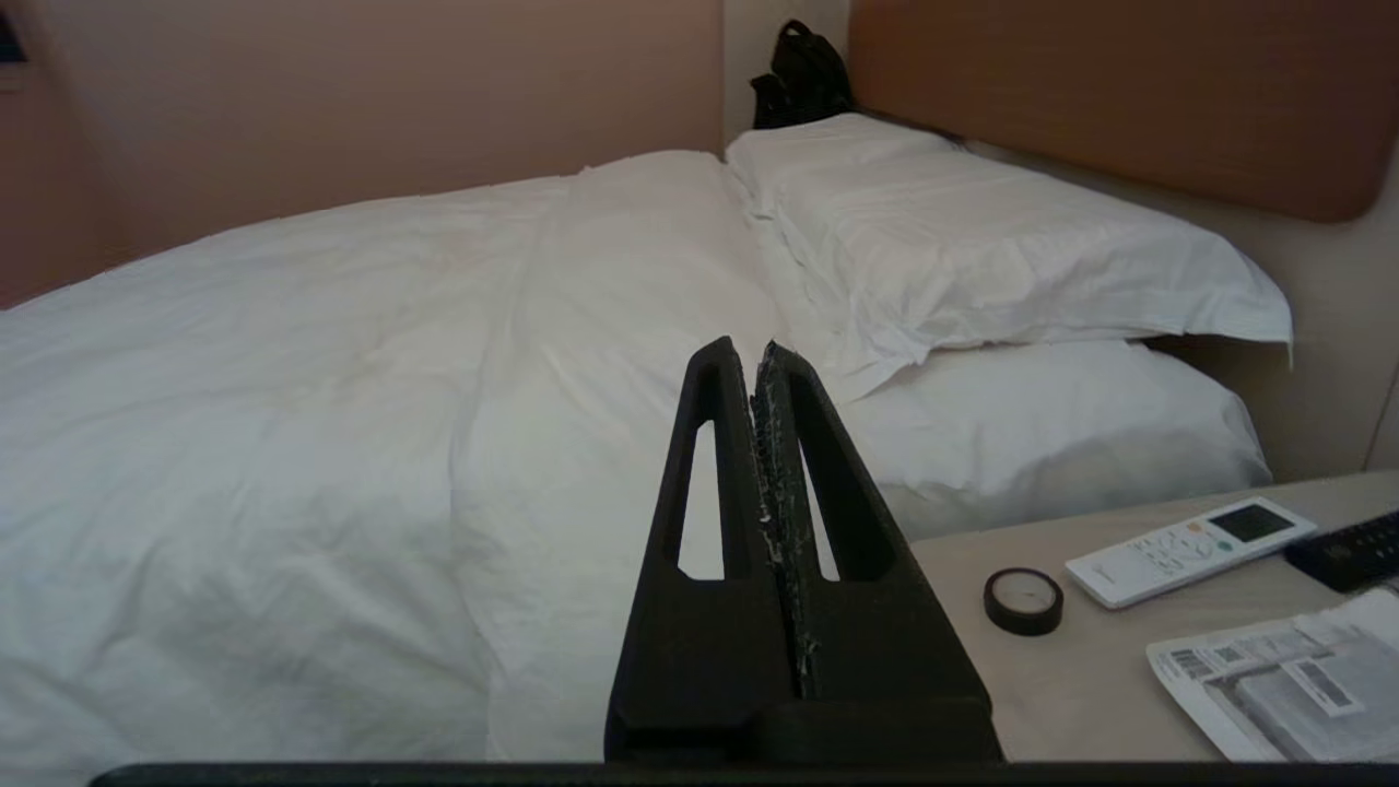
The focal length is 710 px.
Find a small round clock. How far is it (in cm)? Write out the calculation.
Position in the image: (1023, 600)
Endpoints: (984, 602), (1062, 602)
Span in pixels = 1062 - 984 = 78 px
Physical span ≈ 5.5 cm
Depth = focal length × physical span / span in pixels = 710 × 5.5 / 78 = 50.1 cm
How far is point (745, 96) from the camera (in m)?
2.716
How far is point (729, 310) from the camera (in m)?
0.731
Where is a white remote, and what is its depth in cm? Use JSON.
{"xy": [1188, 550], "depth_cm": 54.2}
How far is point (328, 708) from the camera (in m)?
0.659
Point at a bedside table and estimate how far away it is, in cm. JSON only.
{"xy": [1092, 678], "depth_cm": 47.7}
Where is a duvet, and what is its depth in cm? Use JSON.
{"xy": [327, 360], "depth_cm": 90.2}
